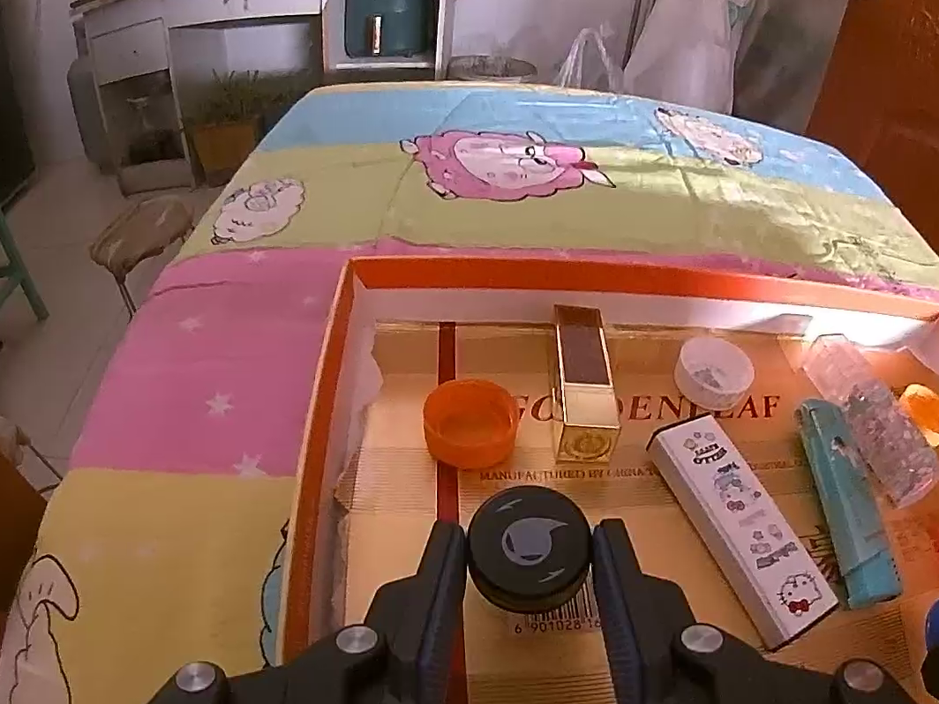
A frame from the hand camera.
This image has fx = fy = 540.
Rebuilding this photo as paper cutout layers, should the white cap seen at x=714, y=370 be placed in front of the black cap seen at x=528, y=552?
no

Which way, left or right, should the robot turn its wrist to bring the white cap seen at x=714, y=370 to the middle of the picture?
right

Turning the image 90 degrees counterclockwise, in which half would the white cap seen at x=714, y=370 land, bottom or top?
top

